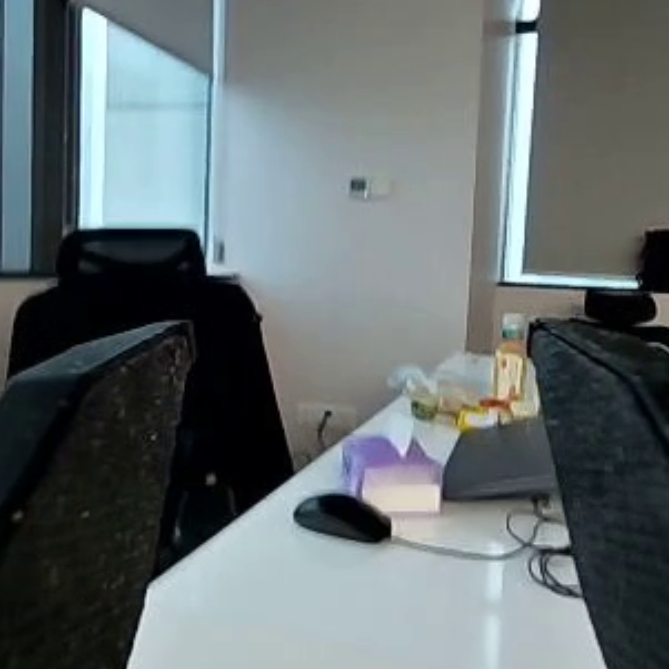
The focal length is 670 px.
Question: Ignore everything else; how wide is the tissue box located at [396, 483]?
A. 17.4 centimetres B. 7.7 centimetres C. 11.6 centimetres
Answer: B

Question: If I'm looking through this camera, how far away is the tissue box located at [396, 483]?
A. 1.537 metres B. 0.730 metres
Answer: B

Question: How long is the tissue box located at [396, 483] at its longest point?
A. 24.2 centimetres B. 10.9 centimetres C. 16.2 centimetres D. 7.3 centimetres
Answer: B

